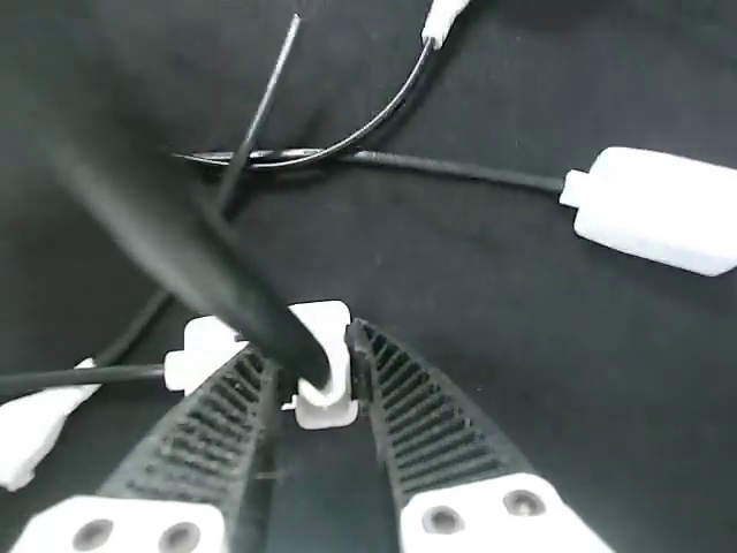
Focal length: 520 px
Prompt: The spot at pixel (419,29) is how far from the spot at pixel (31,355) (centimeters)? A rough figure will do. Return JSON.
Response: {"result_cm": 18}

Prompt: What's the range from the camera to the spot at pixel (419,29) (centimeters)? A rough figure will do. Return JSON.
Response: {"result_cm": 20}

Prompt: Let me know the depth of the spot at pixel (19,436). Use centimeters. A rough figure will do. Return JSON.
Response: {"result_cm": 16}

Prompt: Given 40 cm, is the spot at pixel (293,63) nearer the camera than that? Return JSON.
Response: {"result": true}

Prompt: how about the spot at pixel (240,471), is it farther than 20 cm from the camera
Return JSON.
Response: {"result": false}

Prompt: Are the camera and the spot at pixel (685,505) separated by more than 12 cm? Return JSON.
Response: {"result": true}

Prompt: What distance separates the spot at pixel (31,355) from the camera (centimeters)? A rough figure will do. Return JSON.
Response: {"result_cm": 17}

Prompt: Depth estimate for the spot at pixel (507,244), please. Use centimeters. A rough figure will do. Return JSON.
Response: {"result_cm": 18}

